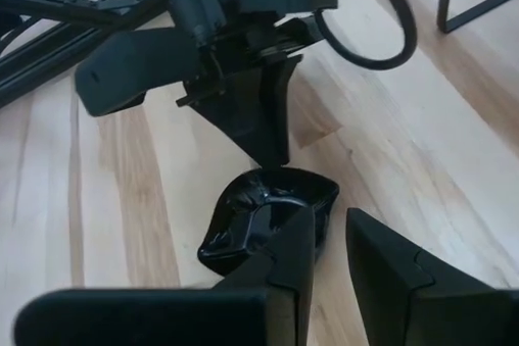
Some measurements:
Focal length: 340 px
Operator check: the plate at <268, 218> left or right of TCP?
I'd say left.
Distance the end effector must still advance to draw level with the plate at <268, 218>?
Still 11.3 cm.
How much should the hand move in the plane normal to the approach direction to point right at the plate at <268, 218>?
Move the gripper 3.2 cm left and 6.5 cm down.
